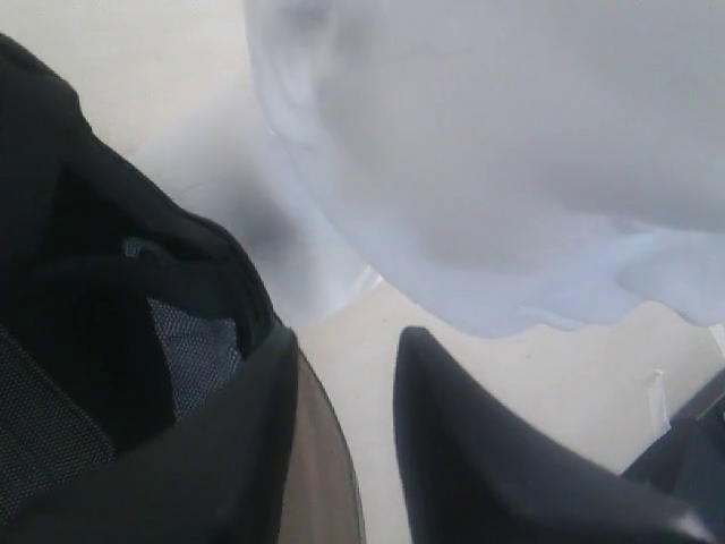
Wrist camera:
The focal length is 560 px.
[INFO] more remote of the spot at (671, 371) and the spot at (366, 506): the spot at (671, 371)
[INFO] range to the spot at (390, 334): 0.393 metres
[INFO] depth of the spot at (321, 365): 0.366 metres
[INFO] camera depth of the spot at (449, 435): 0.084 metres
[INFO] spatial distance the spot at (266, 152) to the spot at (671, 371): 0.402 metres
